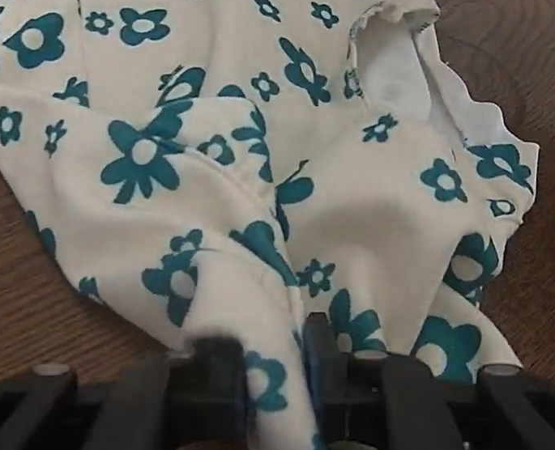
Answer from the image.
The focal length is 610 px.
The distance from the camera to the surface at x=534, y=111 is 269 mm.
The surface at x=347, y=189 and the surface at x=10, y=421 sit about 118 mm from each other.
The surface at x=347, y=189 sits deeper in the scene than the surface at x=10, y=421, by 96 mm.
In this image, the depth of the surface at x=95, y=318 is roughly 181 mm.
